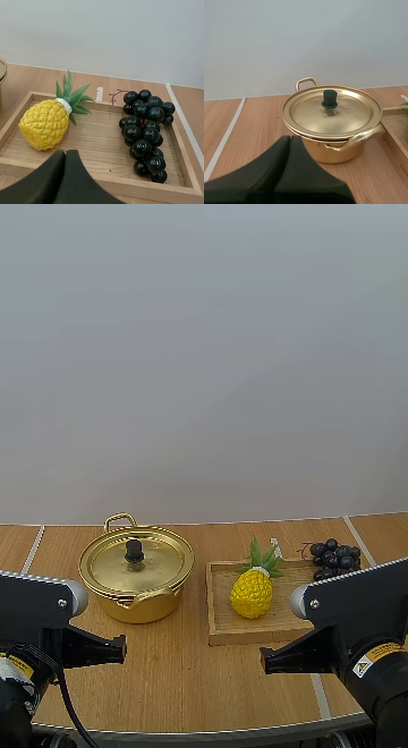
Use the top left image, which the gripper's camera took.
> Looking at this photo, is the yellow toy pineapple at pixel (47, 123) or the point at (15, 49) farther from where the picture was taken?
The point at (15, 49).
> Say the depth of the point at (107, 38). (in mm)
Approximately 436 mm.
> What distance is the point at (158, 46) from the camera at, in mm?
Approximately 441 mm.
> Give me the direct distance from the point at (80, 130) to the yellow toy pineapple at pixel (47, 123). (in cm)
Approximately 8.1 cm.
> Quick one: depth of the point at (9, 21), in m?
Approximately 0.423 m.
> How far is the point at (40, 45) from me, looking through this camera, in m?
Approximately 0.453 m.
